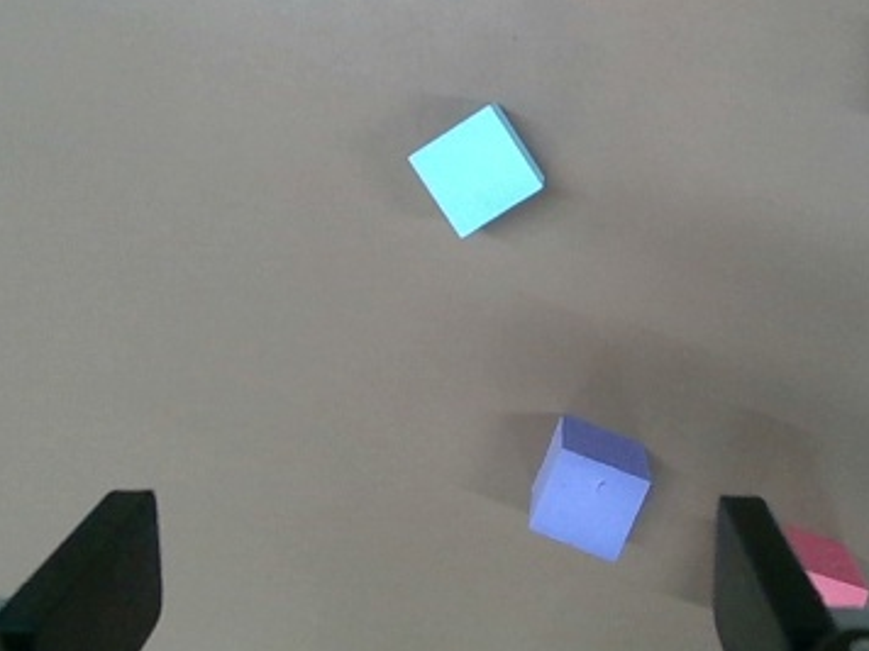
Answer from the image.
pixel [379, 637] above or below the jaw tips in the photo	below
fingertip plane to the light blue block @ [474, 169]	0.417 m
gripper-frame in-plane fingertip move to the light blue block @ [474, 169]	left by 0.003 m, up by 0.040 m
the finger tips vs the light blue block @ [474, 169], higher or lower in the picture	lower
